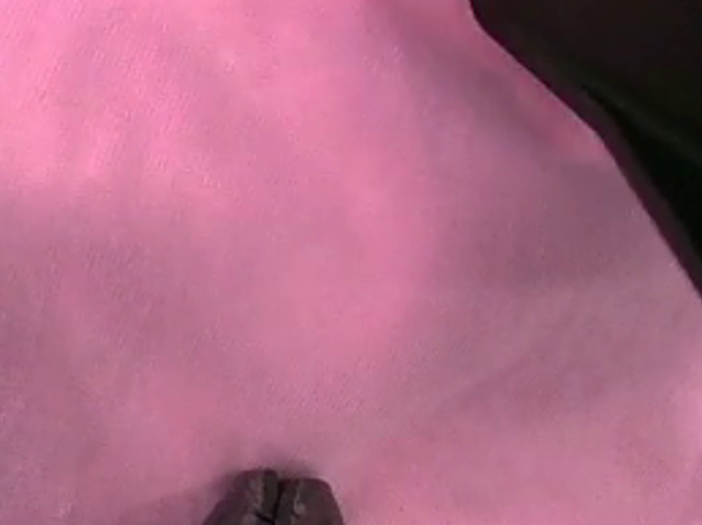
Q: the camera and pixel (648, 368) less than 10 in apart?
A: Yes.
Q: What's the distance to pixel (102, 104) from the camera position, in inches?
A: 5.5 in.
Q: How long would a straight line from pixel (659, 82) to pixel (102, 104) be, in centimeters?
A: 7.0 cm.
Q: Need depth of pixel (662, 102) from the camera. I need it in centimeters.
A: 10.6 cm.
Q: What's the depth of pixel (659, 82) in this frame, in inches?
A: 4.2 in.
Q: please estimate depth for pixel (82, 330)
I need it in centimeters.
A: 13.7 cm.
